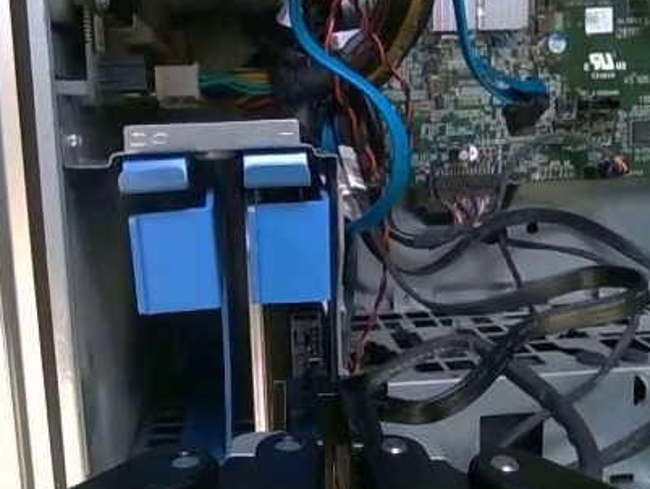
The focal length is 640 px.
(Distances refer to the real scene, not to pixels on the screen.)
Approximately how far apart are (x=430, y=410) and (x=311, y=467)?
13.3cm

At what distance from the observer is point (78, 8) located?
162mm

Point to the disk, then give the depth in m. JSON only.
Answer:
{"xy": [269, 355], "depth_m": 0.173}

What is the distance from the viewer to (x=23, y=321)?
30.9 centimetres

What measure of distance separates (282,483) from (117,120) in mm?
118

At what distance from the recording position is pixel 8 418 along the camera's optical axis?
0.314m

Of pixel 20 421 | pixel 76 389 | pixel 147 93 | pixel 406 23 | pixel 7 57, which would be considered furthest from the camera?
pixel 20 421

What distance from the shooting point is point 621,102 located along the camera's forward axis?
0.311 m

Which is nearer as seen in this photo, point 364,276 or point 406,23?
point 406,23

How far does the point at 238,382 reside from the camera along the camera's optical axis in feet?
0.645

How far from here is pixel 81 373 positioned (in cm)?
15.7

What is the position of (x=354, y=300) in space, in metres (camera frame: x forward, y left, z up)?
(0.310, -0.014, -0.026)

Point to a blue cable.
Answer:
(398, 149)

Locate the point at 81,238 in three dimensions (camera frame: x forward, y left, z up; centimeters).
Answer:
(15.8, 6.2, 0.1)

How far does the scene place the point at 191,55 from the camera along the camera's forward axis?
0.272 m

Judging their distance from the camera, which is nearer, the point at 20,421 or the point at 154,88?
the point at 154,88

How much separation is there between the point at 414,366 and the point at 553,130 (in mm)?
139

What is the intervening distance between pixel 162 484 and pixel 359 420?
42mm

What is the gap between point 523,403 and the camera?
0.243 m
